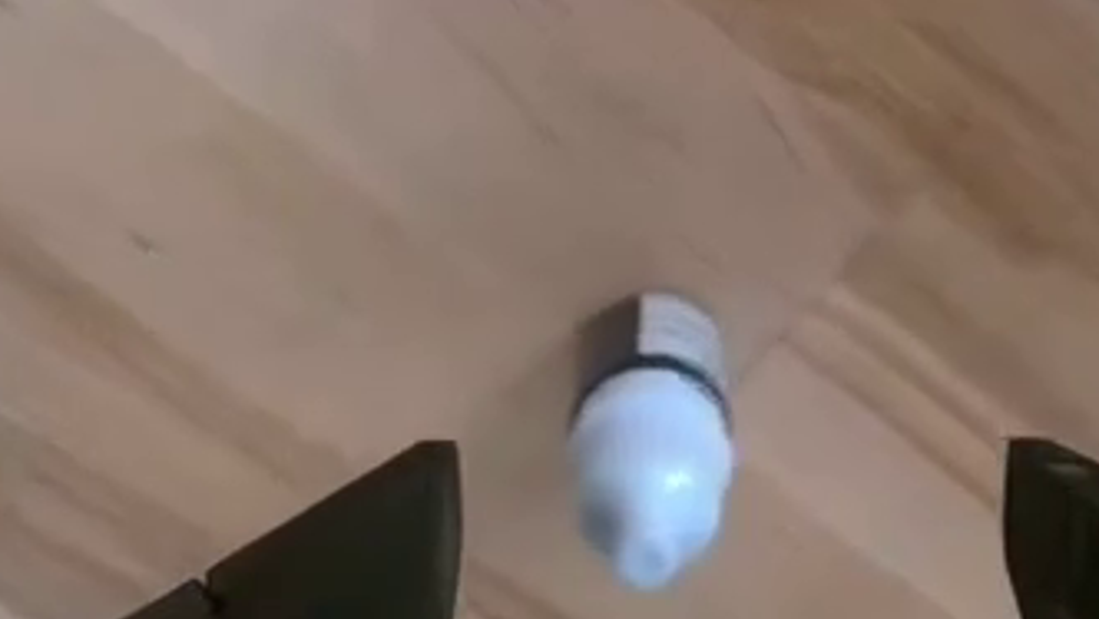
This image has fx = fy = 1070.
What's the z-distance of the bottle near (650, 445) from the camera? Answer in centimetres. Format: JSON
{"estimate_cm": 10.9}
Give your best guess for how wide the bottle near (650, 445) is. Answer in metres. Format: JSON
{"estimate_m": 0.017}
